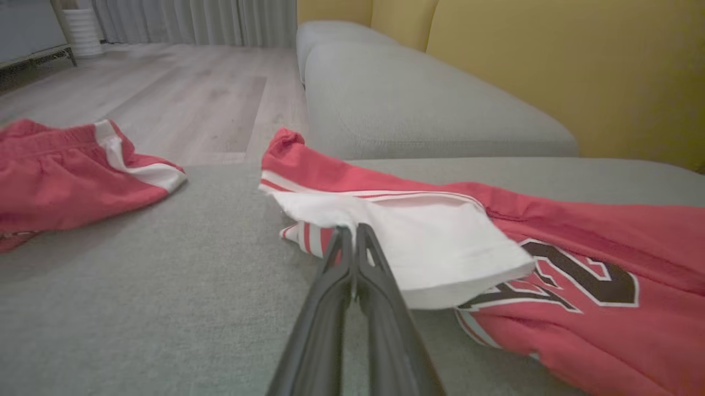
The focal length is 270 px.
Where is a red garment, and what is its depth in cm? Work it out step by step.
Position in the image: (66, 170)
Opposite edges: (66, 128), (95, 221)
Apparent size = sqrt((95 - 66)**2 + (221 - 128)**2) = 97 px
Real size ~ 7.2 cm
Distance = focal length * real size / apparent size = 270 * 7.2 / 97 = 20.0 cm
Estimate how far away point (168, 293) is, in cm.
16.1
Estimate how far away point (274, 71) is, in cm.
214.9
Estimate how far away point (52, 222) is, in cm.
17.9
